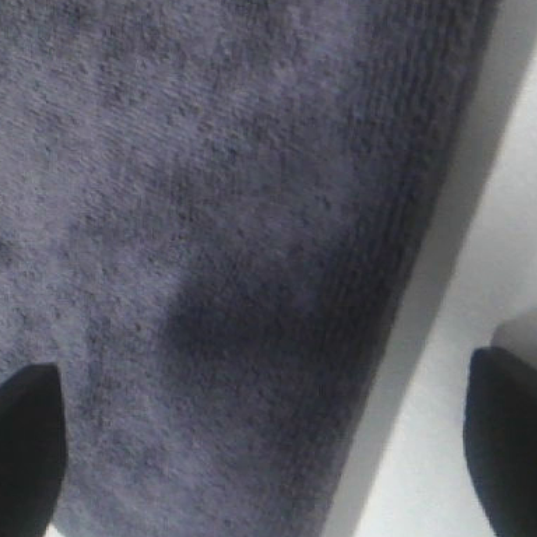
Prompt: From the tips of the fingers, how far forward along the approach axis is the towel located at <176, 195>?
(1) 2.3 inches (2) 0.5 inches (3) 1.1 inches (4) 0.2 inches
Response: 3

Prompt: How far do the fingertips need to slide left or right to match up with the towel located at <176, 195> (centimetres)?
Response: 1.6 centimetres left

